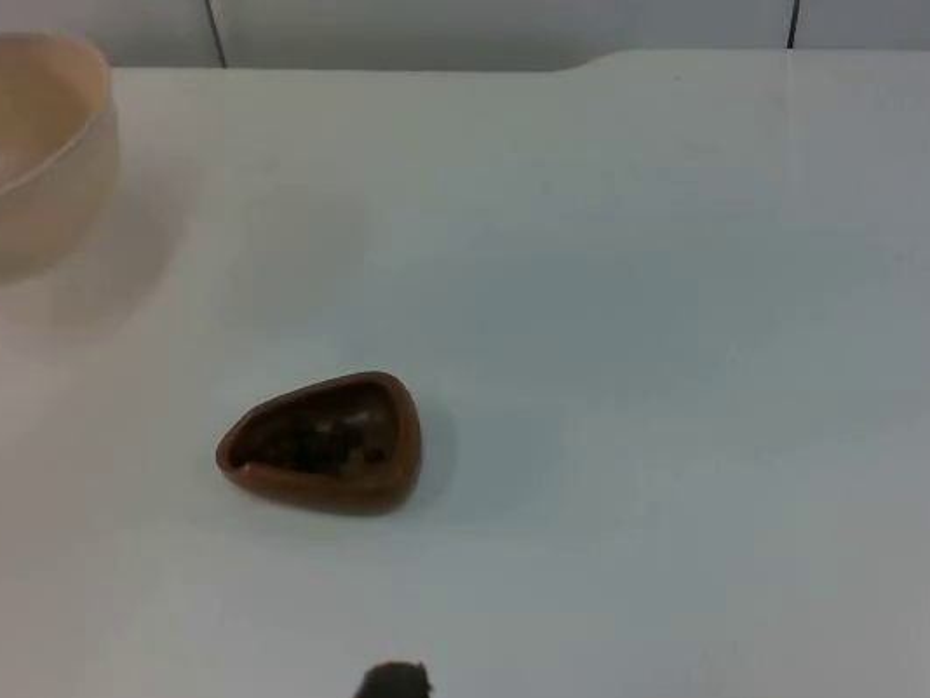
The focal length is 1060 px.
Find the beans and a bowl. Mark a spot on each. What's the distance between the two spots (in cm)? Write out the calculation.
Beans: pixel (323, 444), depth ≈ 49.6 cm
Bowl: pixel (4, 150), depth ≈ 56.9 cm
Difference in the image plane ≈ 23.8 cm
Depth difference = 56.9 - 49.6 = 7.3 cm
Straight-line distance = √(difference in the image plane² + depth difference²) = √(23.8² + 7.3²) = 24.9 cm
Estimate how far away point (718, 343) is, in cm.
53.9
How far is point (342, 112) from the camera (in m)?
0.699
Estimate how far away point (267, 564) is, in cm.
47.1
